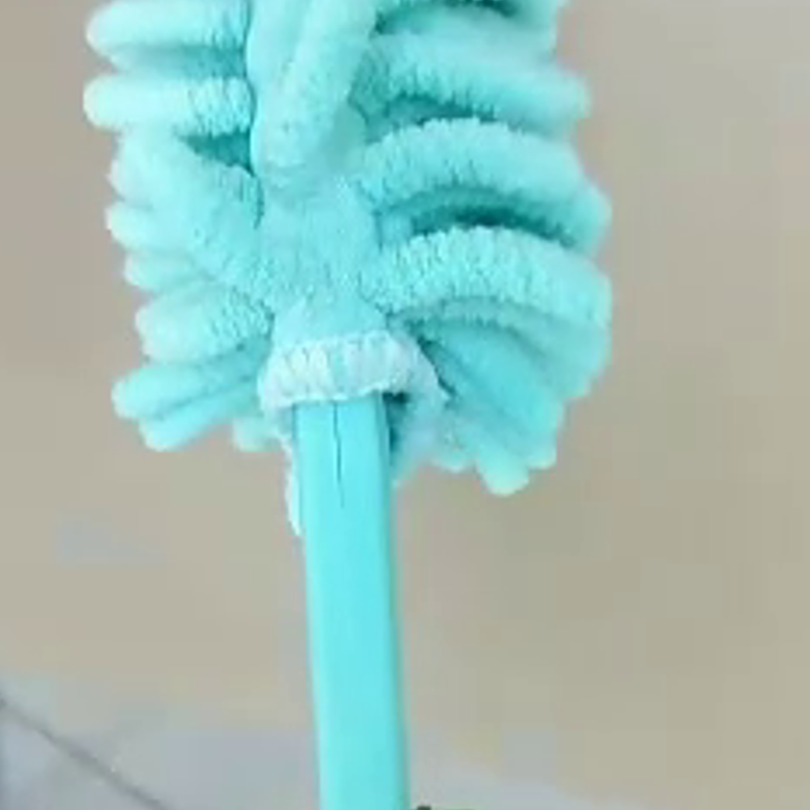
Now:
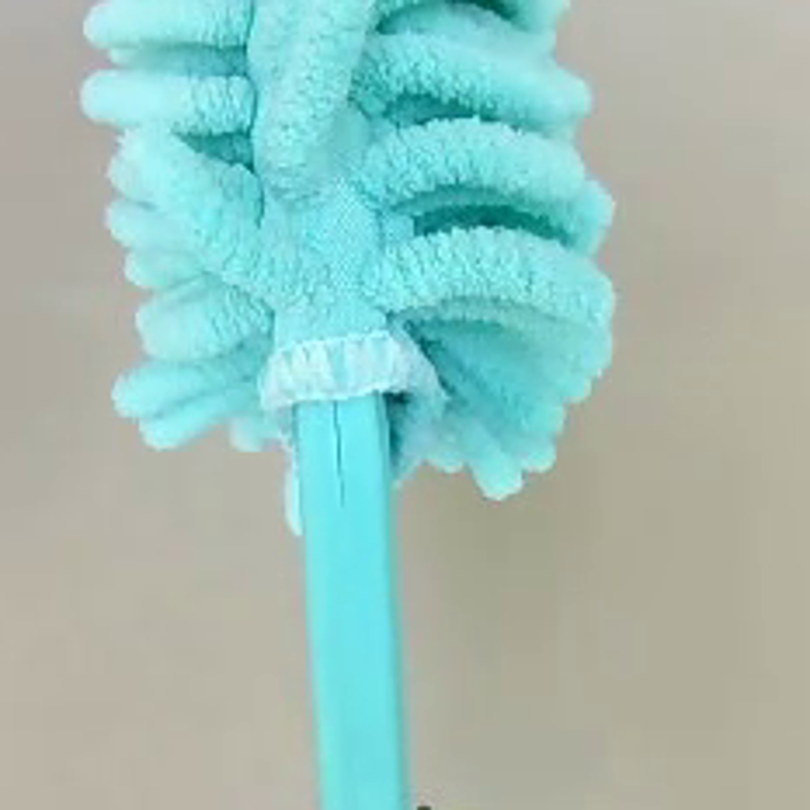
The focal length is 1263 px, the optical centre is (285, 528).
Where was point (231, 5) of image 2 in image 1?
moved
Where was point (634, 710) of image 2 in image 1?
[778, 583]
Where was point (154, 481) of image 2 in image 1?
hidden
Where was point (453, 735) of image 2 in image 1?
[596, 565]
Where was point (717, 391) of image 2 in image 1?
out of view
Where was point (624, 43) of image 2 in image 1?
out of view
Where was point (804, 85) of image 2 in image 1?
out of view
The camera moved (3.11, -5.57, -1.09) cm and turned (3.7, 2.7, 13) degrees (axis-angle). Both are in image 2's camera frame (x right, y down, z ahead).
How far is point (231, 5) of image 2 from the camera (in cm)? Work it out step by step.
Match in image 1: it moved, so can't triangulate
Depth: about 12.6 cm
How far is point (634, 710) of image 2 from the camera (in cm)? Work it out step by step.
Match in image 1: (778, 583)
Lens distortion: too large to triangulate
Depth: about 43.3 cm
